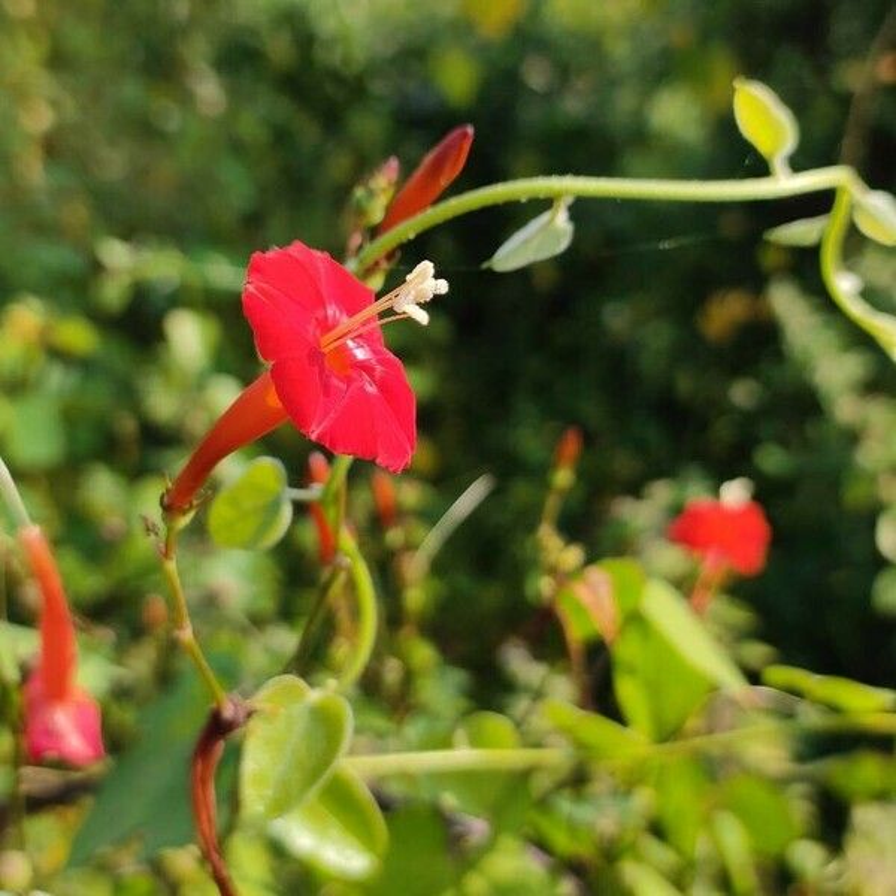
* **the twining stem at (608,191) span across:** 0.2 centimeters
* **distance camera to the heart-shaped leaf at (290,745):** 21.8 centimeters
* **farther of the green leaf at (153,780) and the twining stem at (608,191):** The green leaf
